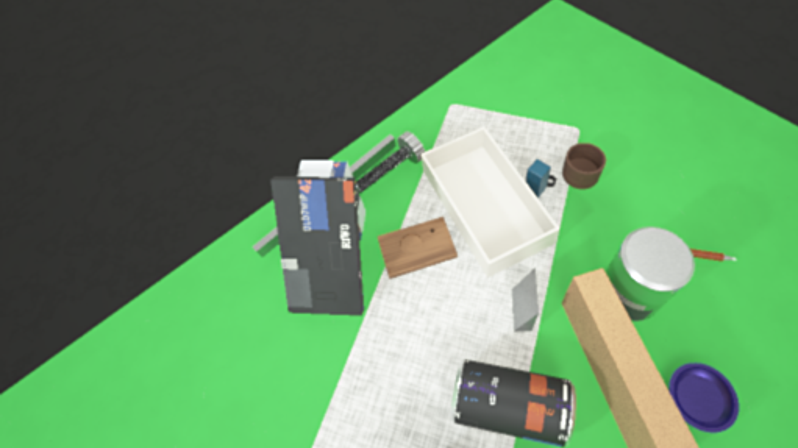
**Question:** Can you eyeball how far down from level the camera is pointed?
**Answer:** 60°

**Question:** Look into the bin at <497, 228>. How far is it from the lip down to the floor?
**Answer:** 4.2 cm

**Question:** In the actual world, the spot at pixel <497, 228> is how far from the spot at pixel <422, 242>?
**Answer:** 10.4 cm

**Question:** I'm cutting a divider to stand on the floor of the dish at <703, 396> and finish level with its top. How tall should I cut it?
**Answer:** 0.9 cm

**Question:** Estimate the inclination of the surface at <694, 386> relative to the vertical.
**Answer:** 90°

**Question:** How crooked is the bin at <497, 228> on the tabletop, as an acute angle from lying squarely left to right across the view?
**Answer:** 66°

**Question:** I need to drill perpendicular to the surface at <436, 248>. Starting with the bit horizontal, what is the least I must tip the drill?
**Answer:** 90°

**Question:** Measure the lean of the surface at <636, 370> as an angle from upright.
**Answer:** 90°

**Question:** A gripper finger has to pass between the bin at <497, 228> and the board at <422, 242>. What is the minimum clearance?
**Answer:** 1.1 cm

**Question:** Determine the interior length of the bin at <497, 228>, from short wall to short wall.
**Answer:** 18.5 cm

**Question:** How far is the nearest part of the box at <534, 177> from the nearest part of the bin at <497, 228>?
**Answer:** 0.8 cm

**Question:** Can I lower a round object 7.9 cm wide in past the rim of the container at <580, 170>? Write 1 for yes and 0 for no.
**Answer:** 0

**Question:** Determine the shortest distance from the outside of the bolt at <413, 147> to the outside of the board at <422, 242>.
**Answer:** 6.9 cm

